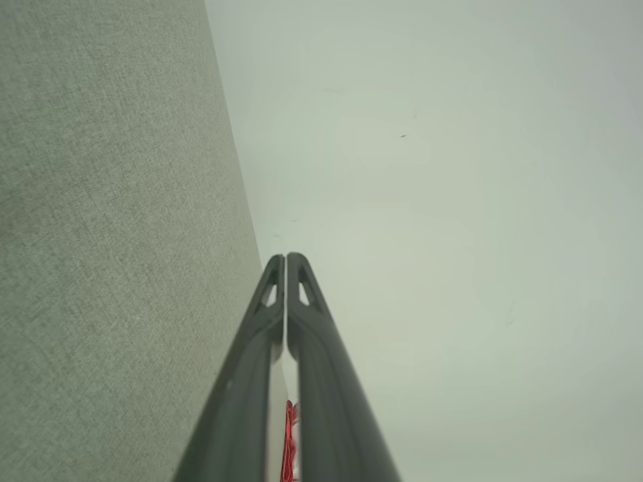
Which of pixel (377, 121) or pixel (625, 219) is the shorter distance from the camera?
[A] pixel (377, 121)
[B] pixel (625, 219)
-> A
How far is pixel (354, 154) located from pixel (579, 185)?
[A] 323 mm
[B] 163 mm
-> A
Report the depth value at pixel (316, 132).
[A] 115 mm
[B] 451 mm
[C] 228 mm
[D] 58 mm
-> B
Say which is nearer to the lens: pixel (579, 185) or pixel (544, 26).
[A] pixel (579, 185)
[B] pixel (544, 26)
-> B
